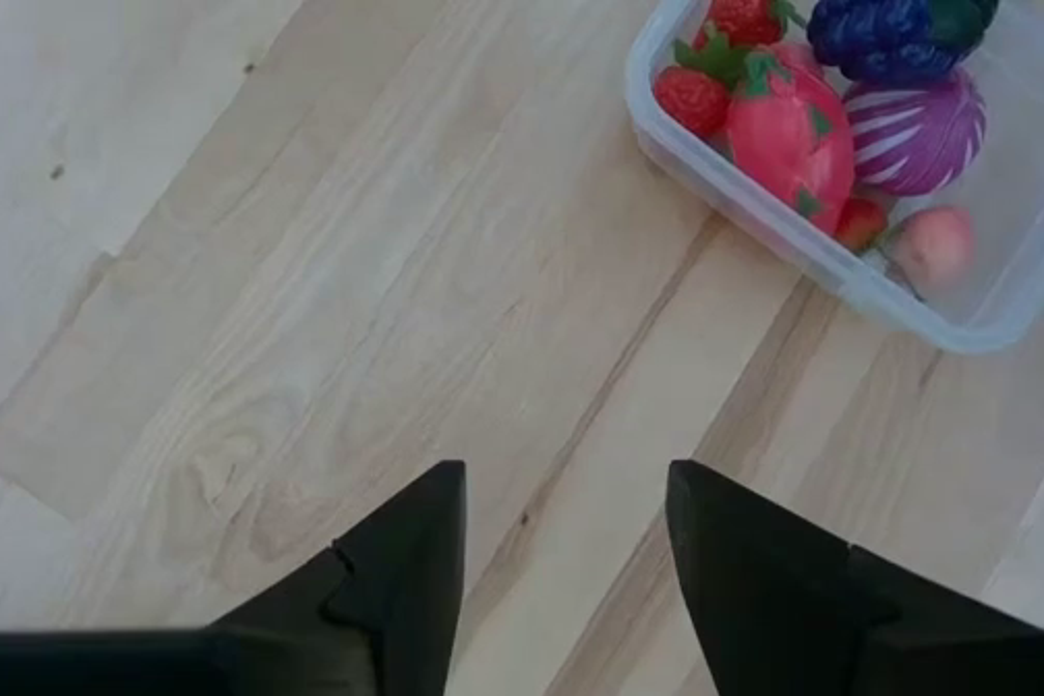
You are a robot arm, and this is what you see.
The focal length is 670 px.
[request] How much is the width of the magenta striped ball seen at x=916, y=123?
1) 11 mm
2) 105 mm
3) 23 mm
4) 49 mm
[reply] 4)
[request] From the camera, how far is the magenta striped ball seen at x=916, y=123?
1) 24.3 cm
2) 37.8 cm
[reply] 1)
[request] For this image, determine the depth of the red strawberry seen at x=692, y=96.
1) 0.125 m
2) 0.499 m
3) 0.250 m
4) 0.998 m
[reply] 3)
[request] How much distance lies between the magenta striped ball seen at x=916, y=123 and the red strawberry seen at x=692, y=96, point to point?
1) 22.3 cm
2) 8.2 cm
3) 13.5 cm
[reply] 2)
